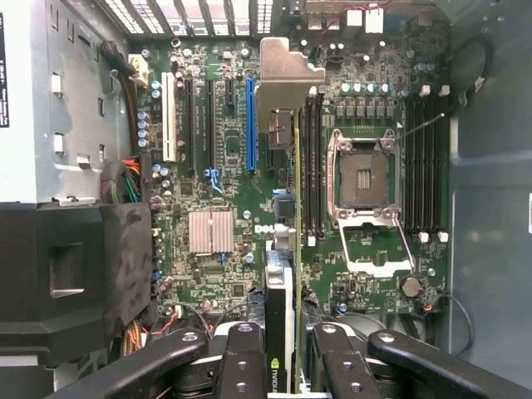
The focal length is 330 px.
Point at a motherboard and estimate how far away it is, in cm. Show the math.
Position in the image: (374, 160)
Endpoints: (151, 173), (447, 165)
Span in the image = √((447 - 151)² + (173 - 165)²) = 296 px
True span ≈ 30.4 cm
Distance from the camera = focal length · true span / span in the image = 330 · 30.4 / 296 = 33.9 cm
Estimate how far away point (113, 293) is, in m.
0.23
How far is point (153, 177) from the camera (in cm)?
32.3
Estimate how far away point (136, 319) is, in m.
0.29
